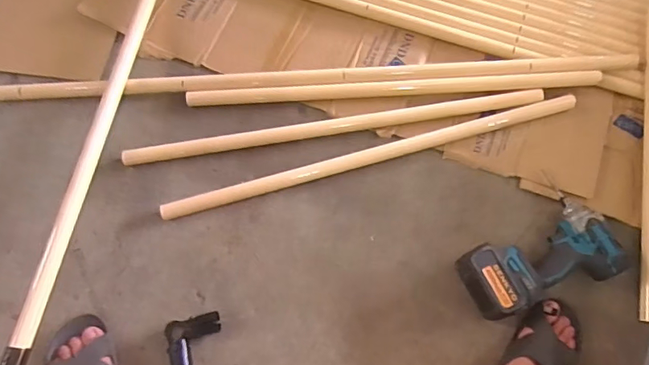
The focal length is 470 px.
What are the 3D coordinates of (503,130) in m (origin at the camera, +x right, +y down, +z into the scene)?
(0.333, -0.096, 0.861)

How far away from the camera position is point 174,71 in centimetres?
91.9

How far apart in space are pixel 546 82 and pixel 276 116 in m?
0.504

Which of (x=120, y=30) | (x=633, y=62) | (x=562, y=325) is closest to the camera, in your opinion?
(x=562, y=325)

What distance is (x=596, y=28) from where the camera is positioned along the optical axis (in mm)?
894

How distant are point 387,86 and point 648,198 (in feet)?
1.631

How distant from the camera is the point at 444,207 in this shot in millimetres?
829

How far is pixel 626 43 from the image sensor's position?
0.881m

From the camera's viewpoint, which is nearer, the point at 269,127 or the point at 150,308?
the point at 150,308

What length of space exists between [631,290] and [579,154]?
247 mm

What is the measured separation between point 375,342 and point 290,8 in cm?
66.4

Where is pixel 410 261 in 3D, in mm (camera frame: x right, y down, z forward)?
(146, 134, 798)

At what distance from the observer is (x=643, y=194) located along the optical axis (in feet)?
2.613

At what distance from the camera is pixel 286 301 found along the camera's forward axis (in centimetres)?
78.3

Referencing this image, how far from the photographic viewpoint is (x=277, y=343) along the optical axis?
0.762m

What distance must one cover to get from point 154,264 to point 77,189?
176 millimetres

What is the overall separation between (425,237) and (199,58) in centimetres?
55.3

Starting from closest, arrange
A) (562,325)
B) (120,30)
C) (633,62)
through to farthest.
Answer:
(562,325)
(633,62)
(120,30)

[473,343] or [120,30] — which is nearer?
[473,343]

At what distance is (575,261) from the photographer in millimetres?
743

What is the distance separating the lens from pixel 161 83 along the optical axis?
88.5cm

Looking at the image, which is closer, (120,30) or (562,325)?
(562,325)

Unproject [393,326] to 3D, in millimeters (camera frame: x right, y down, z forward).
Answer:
(113, 233, 769)
